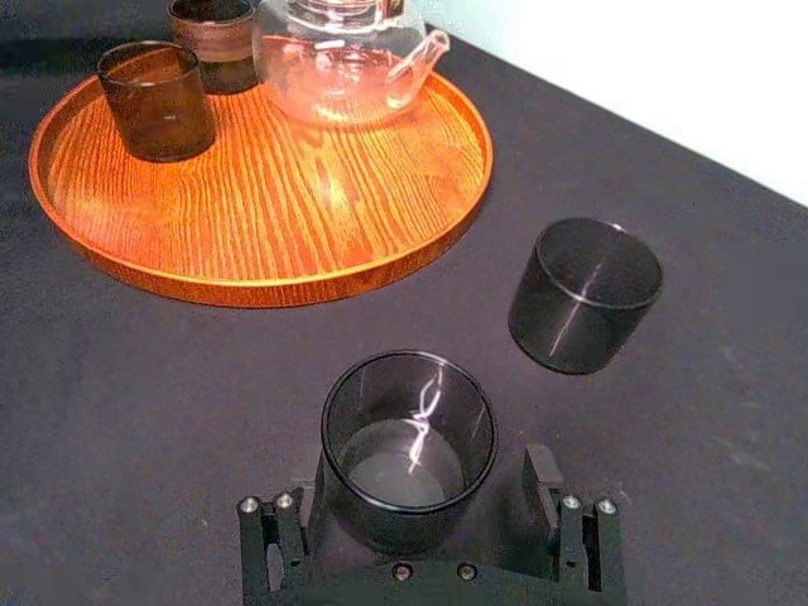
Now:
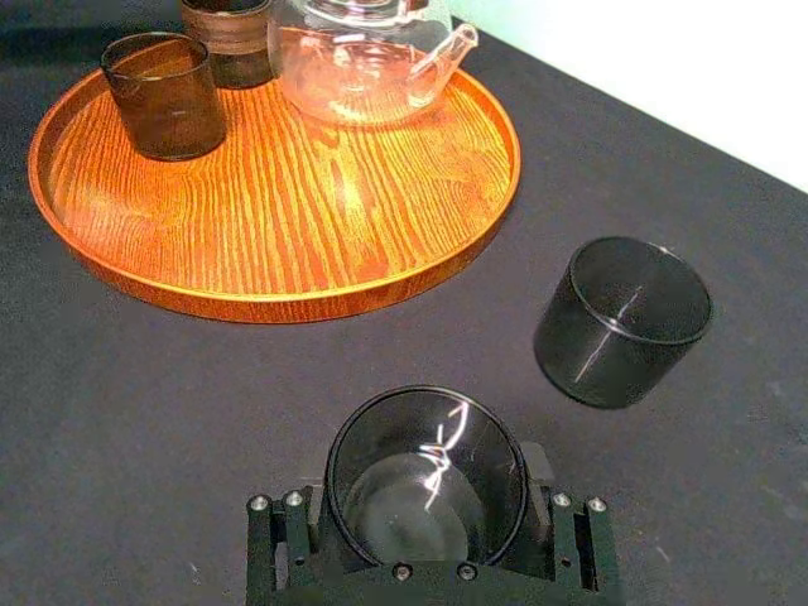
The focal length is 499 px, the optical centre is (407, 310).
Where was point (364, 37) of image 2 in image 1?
[343, 43]
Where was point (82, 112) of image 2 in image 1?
[78, 117]
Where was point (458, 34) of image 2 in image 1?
[431, 39]
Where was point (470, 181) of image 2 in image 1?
[446, 175]
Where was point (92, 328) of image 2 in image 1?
[97, 316]
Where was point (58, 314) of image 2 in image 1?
[64, 304]
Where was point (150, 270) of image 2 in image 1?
[150, 261]
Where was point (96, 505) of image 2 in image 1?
[111, 471]
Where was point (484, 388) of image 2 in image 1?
[463, 359]
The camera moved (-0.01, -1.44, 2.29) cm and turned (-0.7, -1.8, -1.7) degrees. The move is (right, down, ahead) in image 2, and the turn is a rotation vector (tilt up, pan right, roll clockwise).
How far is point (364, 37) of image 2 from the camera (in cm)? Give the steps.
Same point in image 1: (343, 43)
Lens distortion: small
Corrected for the turn = (343, 43) rotated by (0.7, 1.8, 1.7) degrees = (367, 34)
Disparity in x = 367 − 364 = 3 px, too small to triangulate
Depth ≈ 33.7 cm
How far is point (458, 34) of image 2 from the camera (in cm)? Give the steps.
Same point in image 1: (431, 39)
Lens distortion: small
Corrected for the turn = (431, 39) rotated by (0.7, 1.8, 1.7) degrees = (455, 31)
Disparity in x = 455 − 458 = -3 px, too small to triangulate
Depth ≈ 31.4 cm
